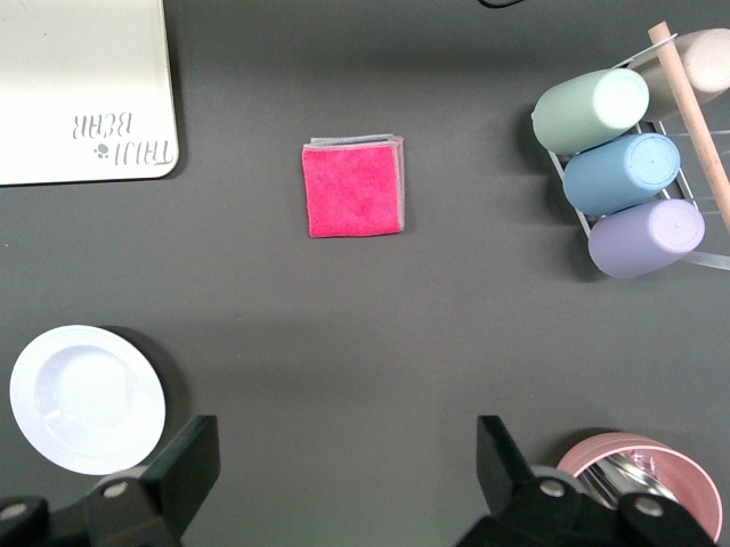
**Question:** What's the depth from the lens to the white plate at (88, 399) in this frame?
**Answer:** Somewhere near 63.8 cm.

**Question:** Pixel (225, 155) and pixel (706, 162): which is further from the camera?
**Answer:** My answer is pixel (225, 155).

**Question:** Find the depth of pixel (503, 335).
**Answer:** Around 58.9 cm.

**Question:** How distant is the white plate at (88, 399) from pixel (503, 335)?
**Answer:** Straight line: 59.9 cm.

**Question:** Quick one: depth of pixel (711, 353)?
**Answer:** Approximately 57.8 cm.

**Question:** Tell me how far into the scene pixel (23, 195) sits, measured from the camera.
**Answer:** It's roughly 59.7 cm from the lens.

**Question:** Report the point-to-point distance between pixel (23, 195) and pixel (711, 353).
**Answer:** Somewhere around 94.8 cm.

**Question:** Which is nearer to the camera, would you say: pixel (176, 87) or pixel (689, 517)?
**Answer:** Pixel (689, 517) is nearer.

